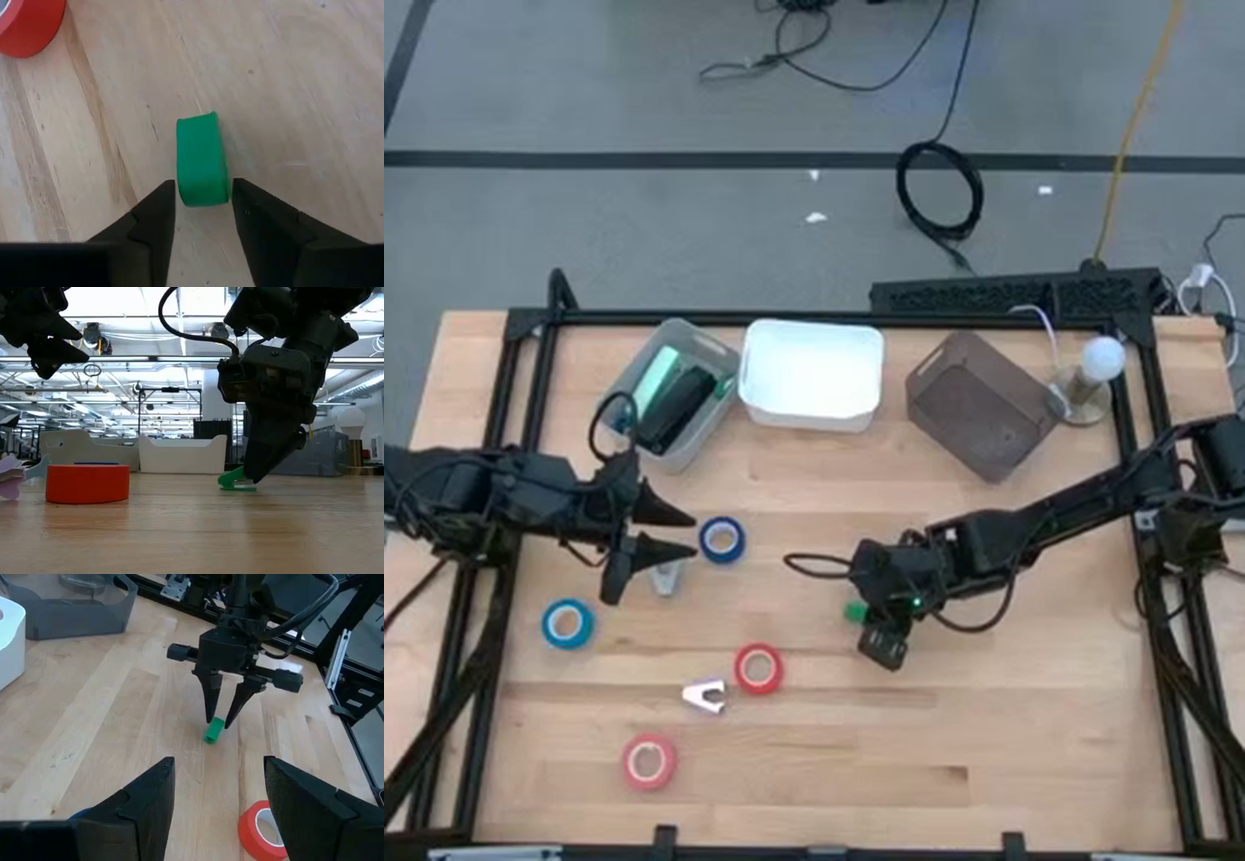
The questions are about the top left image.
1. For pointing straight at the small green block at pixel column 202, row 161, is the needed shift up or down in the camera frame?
Up.
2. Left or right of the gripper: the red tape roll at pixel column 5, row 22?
Left.
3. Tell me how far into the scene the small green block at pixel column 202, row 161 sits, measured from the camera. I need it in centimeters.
9.9 cm.
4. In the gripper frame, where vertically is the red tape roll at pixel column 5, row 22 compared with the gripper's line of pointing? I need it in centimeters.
6.8 cm up.
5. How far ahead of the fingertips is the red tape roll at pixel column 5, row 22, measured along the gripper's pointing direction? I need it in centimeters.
4.9 cm.
